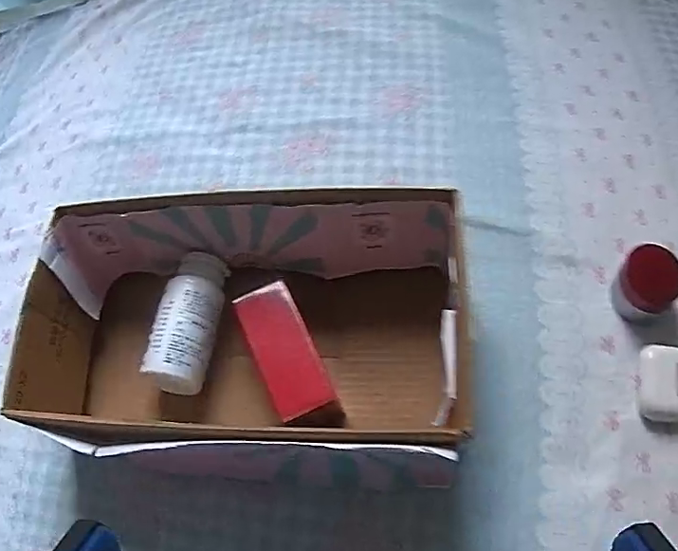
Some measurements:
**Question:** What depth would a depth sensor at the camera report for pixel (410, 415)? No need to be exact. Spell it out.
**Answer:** Thirty-nine centimetres.

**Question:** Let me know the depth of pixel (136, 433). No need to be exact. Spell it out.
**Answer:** Thirty-three centimetres.

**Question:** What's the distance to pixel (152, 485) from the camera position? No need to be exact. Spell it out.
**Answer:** Thirty-nine centimetres.

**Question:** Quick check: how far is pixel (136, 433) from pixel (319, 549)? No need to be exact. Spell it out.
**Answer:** Fourteen centimetres.

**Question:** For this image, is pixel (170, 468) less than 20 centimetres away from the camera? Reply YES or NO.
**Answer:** NO.

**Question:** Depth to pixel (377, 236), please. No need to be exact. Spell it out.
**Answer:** Forty-one centimetres.

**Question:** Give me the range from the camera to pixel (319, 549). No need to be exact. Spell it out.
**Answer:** Thirty-six centimetres.

